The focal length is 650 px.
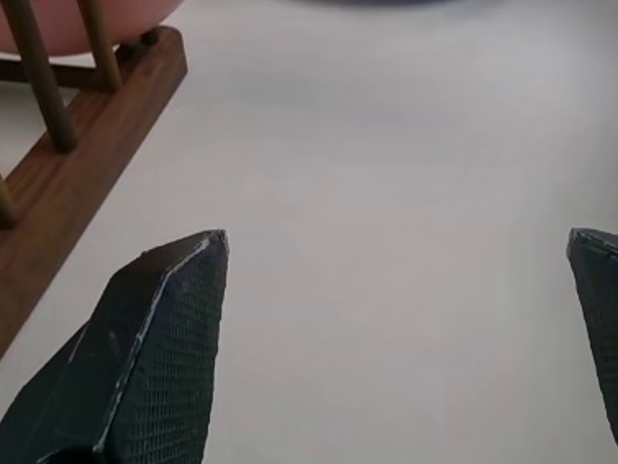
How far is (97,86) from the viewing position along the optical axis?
24.9 centimetres

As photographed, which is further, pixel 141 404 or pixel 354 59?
pixel 354 59

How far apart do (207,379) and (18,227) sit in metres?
0.129

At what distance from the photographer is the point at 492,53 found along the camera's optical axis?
0.293 metres

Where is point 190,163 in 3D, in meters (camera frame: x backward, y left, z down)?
(-0.244, 0.044, -0.026)

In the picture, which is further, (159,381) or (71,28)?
(71,28)

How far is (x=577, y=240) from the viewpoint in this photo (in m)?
0.102

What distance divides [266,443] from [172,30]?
0.185 m

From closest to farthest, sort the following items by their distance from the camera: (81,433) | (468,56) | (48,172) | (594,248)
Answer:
(81,433) < (594,248) < (48,172) < (468,56)

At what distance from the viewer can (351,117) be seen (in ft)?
0.850

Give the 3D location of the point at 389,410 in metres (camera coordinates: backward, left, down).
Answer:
(-0.167, -0.021, 0.046)

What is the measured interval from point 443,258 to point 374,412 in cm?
6.0

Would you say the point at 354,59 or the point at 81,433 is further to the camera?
the point at 354,59

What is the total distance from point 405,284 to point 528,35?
17.3 centimetres

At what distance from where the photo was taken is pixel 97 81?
24.8 cm

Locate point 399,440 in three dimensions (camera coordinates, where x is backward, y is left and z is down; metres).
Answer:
(-0.161, -0.022, 0.051)

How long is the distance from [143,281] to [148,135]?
0.615 ft

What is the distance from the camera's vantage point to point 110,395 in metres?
0.064

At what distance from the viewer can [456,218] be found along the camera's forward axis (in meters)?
0.218

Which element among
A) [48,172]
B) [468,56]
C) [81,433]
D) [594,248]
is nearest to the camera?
[81,433]

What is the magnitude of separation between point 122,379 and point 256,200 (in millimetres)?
164

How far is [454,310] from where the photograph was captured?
0.190 meters

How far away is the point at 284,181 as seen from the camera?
9.20 inches
